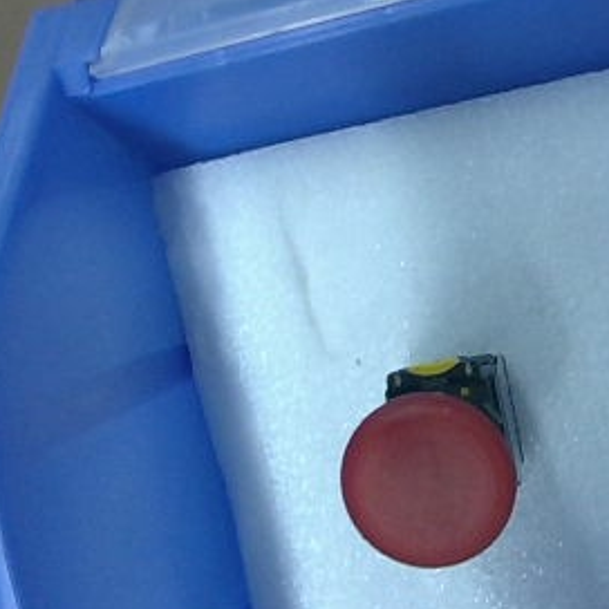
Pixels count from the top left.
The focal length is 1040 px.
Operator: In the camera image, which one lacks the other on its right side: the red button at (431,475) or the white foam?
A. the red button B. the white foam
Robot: B. the white foam
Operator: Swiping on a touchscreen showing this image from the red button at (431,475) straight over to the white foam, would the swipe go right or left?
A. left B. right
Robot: B. right
